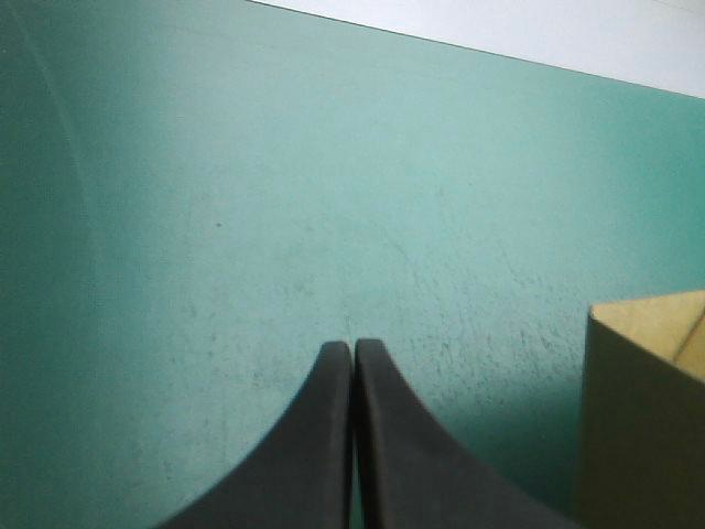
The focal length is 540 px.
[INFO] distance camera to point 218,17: 50.1 cm
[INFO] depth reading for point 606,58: 72.1 cm
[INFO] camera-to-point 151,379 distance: 31.5 cm
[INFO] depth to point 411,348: 38.8 cm
